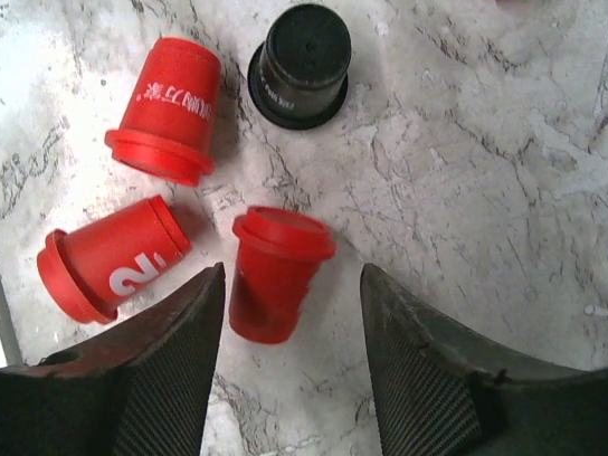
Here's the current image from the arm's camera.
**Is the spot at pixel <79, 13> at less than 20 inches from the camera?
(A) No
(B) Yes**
(B) Yes

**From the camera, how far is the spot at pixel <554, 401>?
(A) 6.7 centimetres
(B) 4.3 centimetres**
(B) 4.3 centimetres

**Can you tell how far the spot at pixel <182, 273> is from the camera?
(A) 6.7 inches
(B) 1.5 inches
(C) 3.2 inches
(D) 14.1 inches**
(A) 6.7 inches

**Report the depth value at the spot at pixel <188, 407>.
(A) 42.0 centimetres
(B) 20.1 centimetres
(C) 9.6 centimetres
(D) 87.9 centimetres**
(C) 9.6 centimetres

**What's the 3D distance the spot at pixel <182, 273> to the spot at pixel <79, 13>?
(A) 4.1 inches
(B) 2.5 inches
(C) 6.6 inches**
(A) 4.1 inches

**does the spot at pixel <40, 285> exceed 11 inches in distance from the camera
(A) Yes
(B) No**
(B) No

